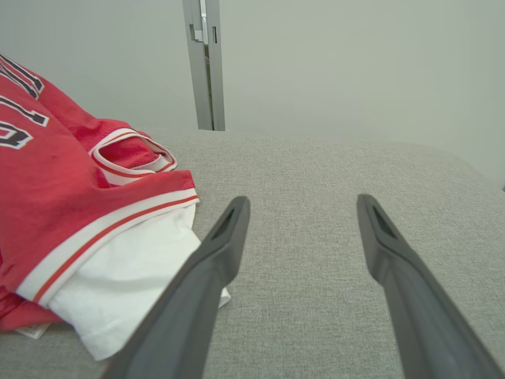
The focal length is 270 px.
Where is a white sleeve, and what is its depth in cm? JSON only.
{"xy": [125, 281], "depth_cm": 16.8}
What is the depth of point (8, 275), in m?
0.14
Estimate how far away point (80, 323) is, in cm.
15.0
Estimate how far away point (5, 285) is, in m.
0.14
